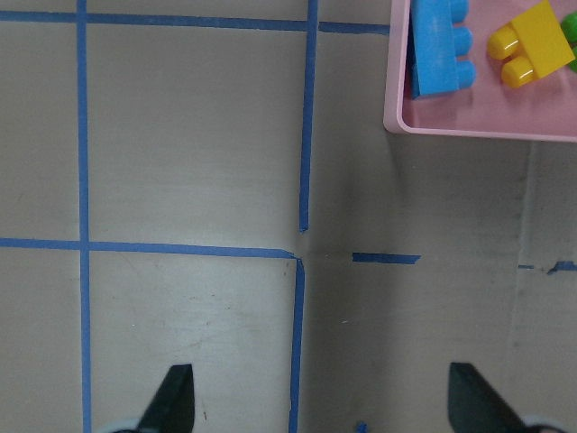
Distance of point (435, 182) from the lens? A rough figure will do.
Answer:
0.45 m.
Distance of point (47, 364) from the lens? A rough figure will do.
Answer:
0.48 m.
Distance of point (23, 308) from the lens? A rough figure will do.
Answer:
0.47 m.
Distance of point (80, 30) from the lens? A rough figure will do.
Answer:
0.44 m.
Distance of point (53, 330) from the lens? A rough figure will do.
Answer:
0.48 m.
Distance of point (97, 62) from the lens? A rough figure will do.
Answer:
0.44 m.
